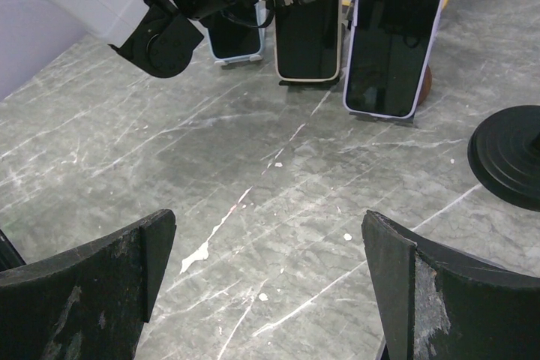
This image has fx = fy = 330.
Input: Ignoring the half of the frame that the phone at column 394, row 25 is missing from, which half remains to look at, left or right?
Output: Right.
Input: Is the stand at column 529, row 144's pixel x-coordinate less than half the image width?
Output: No.
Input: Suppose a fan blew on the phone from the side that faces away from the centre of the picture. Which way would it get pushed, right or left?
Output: Left.
